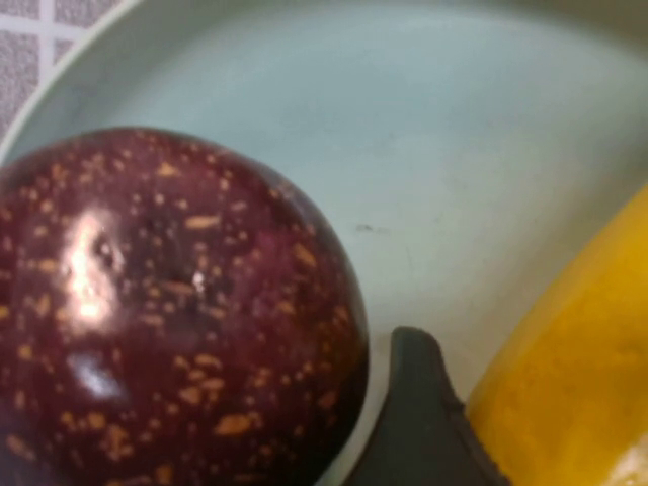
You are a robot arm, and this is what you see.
From the lens, the point at 150,460 is about 8cm away.
From the lens, the point at 383,106 is about 14cm away.
From the lens, the point at 261,16 is about 13cm away.
